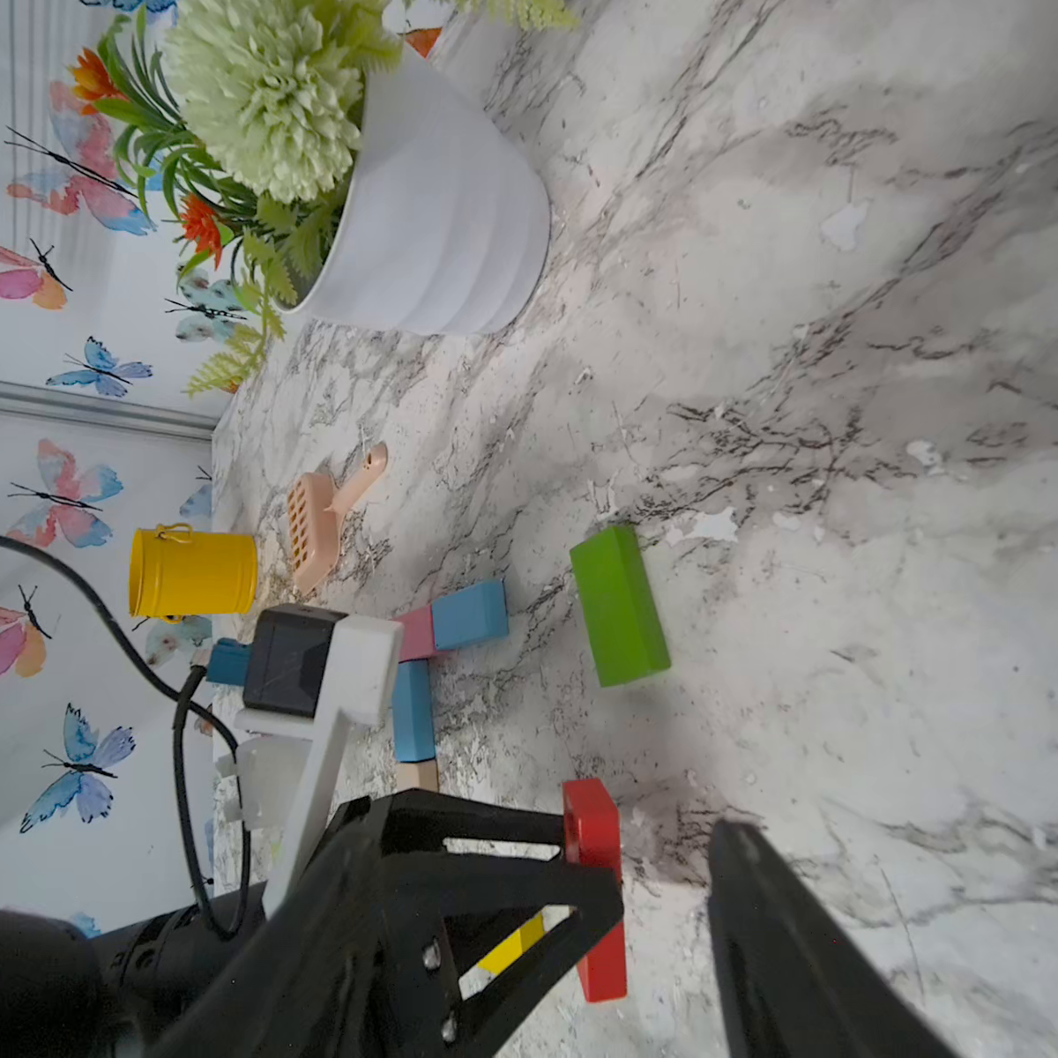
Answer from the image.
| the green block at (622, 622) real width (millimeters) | 31 |
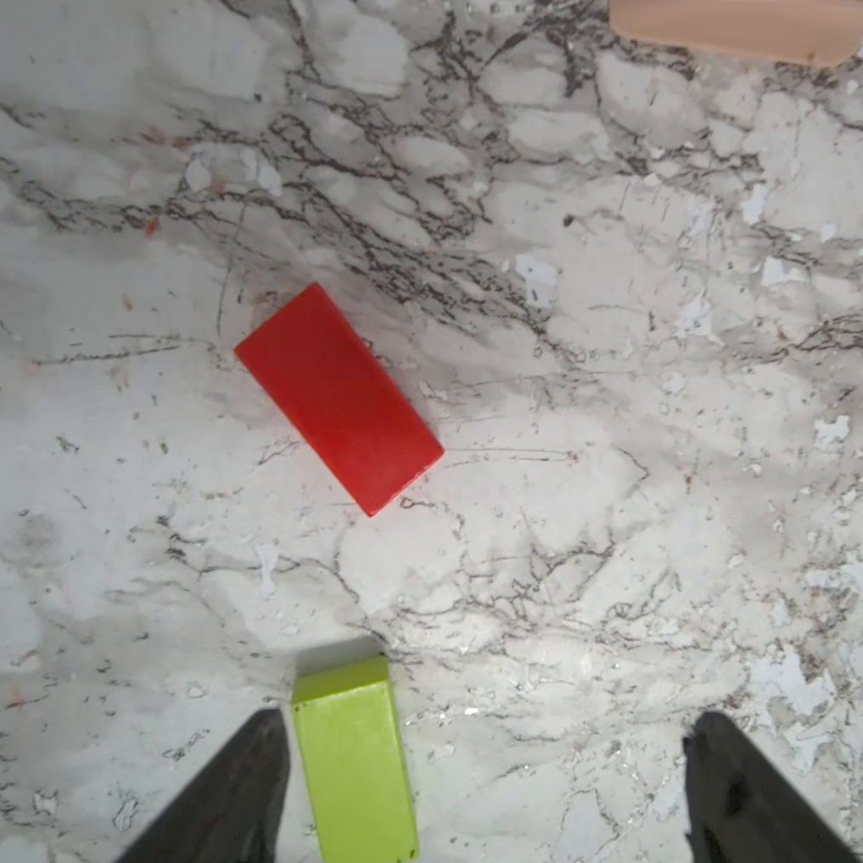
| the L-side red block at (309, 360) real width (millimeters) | 30 |
